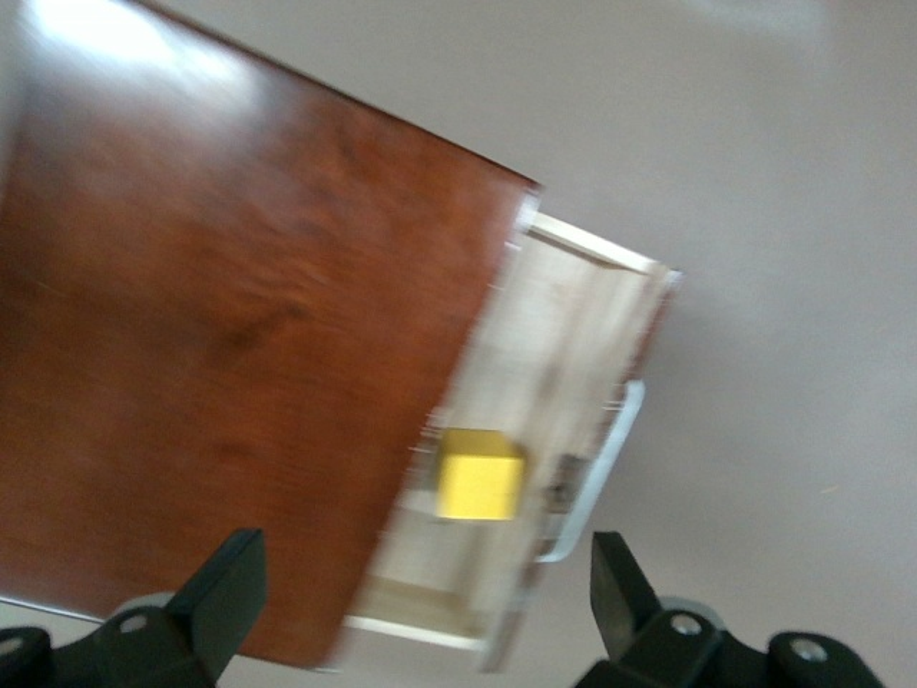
Fingertips to the block, what's the distance? Reply in plain English. -> Roughly 9.0 inches.
